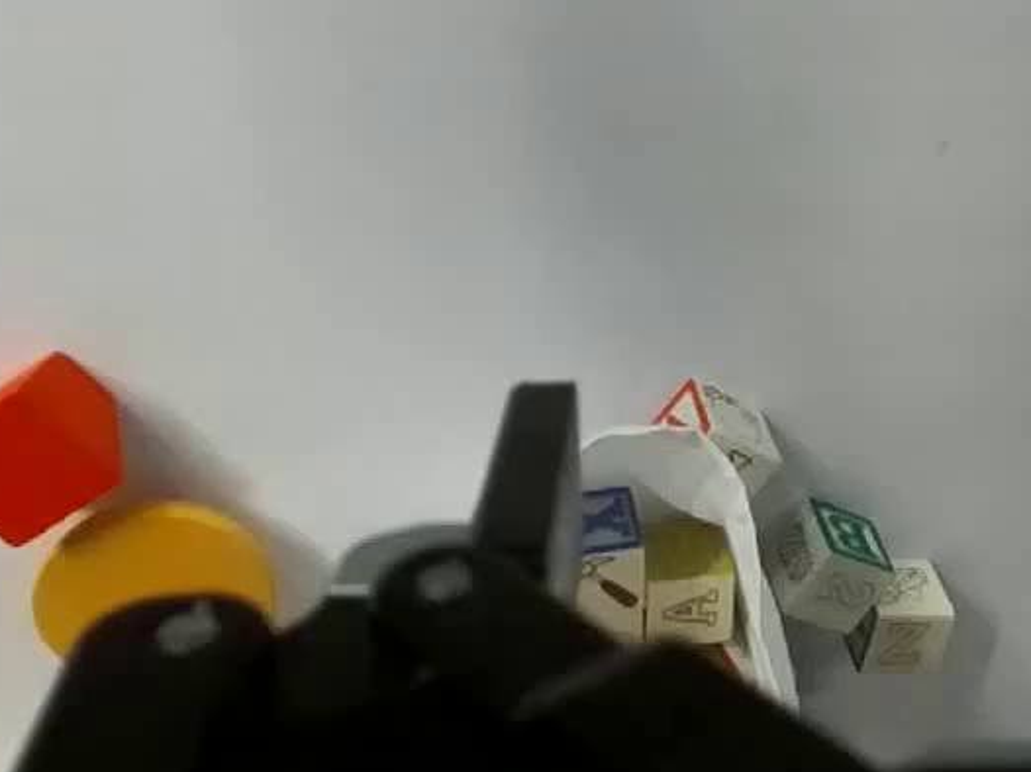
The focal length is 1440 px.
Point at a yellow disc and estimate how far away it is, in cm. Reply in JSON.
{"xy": [147, 551], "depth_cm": 43.6}
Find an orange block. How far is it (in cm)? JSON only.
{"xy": [16, 459], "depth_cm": 39.9}
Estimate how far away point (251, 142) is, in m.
0.40
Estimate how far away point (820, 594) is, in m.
0.50
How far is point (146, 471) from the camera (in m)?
0.45
